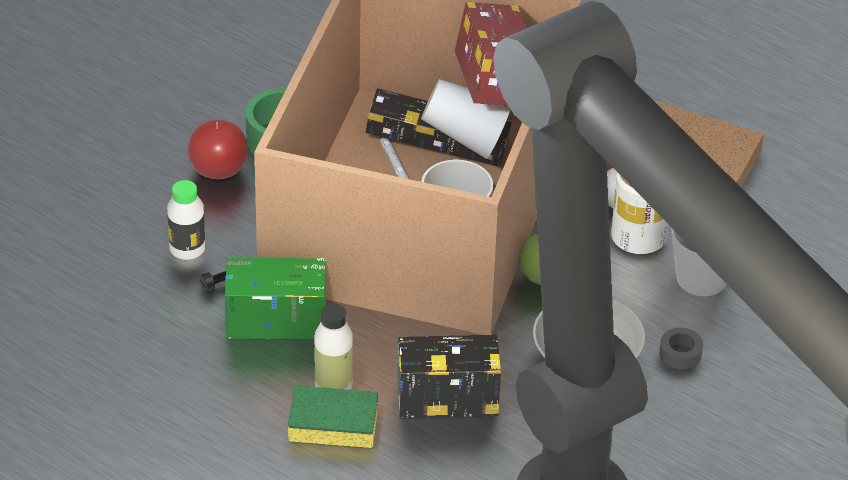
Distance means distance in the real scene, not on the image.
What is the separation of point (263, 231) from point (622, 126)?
0.780 m

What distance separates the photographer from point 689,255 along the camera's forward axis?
11.575 feet

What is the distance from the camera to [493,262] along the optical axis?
3439 mm

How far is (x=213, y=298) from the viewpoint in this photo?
140.24 inches

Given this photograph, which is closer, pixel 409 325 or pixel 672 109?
pixel 409 325

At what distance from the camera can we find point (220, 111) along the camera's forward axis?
12.514 ft

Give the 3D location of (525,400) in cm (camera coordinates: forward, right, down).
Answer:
(319.6, 11.2, 17.8)

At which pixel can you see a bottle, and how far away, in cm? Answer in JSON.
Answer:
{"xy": [333, 349], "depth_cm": 338.4}

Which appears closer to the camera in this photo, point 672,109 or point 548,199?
point 548,199

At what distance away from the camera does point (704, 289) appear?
357.2cm

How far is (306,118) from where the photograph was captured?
3.599 meters

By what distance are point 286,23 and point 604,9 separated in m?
1.085

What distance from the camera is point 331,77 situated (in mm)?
3682

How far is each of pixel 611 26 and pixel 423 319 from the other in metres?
0.721

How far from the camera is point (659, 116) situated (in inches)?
112.36

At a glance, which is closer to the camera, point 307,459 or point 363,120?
point 307,459

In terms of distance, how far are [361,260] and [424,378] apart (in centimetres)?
20.0

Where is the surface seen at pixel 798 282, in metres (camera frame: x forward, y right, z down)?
(2.724, 0.353, 0.040)
